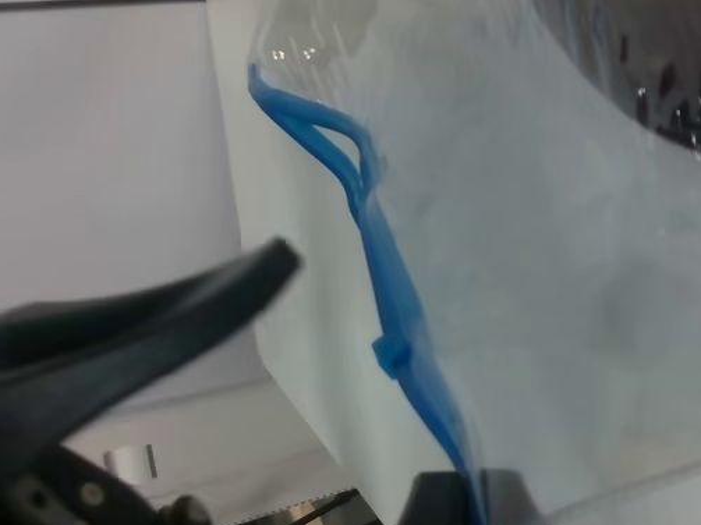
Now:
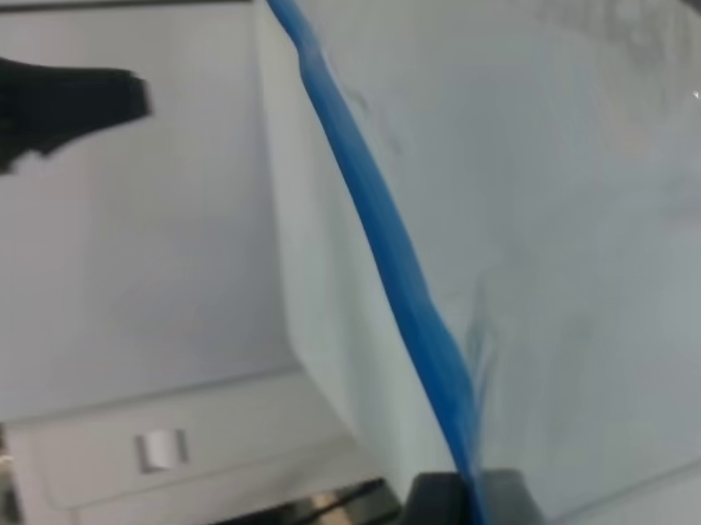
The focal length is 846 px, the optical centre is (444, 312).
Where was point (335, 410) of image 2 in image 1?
[307, 422]
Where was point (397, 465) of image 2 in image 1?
[374, 478]
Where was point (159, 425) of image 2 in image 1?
[126, 442]
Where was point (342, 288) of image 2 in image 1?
[310, 297]
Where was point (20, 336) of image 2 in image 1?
out of view
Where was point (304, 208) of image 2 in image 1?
[268, 214]
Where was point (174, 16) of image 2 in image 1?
[126, 18]
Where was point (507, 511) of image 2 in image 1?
on the gripper
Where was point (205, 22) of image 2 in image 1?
[159, 25]
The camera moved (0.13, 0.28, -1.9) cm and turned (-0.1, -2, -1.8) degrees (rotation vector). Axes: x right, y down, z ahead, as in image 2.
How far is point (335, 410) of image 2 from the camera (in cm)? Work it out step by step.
In image 1: (307, 422)
Lens distortion: small
Corrected for the turn = (307, 422) rotated by (0.1, 2, 1.8) degrees = (334, 416)
Shift in y = 416 - 410 = 6 px, too small to triangulate
Depth ≈ 70.8 cm
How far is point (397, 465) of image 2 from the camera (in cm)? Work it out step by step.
In image 1: (374, 478)
Lens distortion: small
Corrected for the turn = (374, 478) rotated by (0.1, 2, 1.8) degrees = (399, 474)
Shift in y = 474 - 465 = 9 px, too small to triangulate
Depth ≈ 57.8 cm
